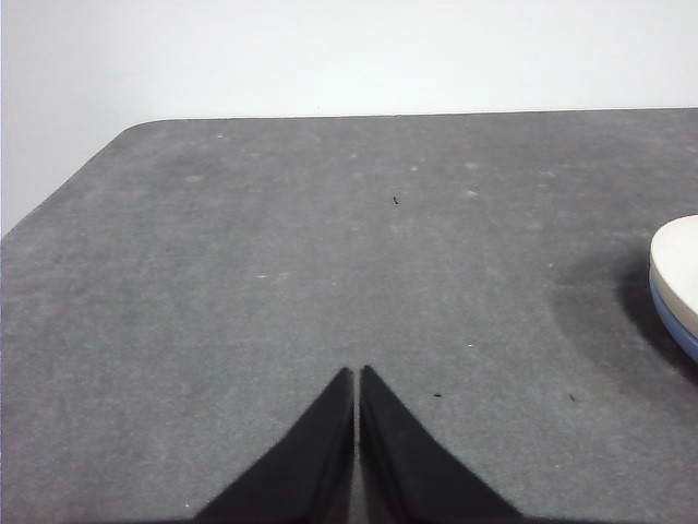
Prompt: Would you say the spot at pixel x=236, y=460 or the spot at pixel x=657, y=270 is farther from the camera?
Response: spot at pixel x=657, y=270

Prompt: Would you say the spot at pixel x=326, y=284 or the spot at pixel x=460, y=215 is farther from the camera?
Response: spot at pixel x=460, y=215

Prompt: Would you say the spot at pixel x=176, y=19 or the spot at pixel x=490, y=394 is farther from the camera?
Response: spot at pixel x=176, y=19

